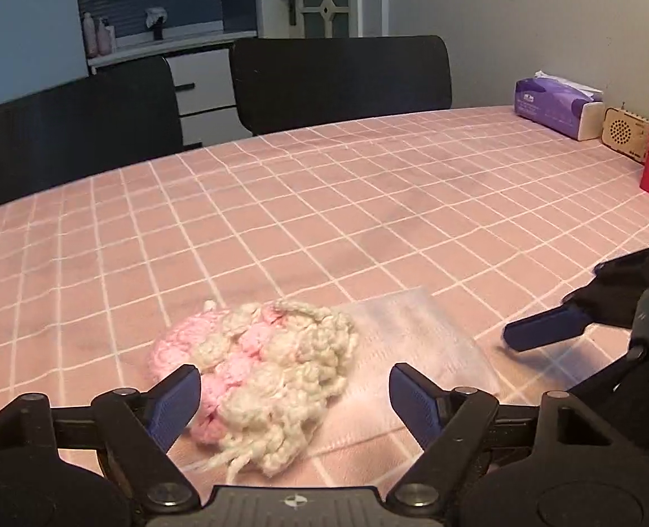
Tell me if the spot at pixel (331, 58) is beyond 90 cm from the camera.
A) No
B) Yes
A
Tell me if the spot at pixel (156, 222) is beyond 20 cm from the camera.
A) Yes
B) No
A
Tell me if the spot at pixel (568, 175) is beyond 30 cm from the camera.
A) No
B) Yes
B
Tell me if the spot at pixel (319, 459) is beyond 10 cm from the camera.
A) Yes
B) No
A
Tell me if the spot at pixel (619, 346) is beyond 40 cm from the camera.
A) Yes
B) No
B
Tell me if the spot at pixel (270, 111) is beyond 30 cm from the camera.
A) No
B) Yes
B
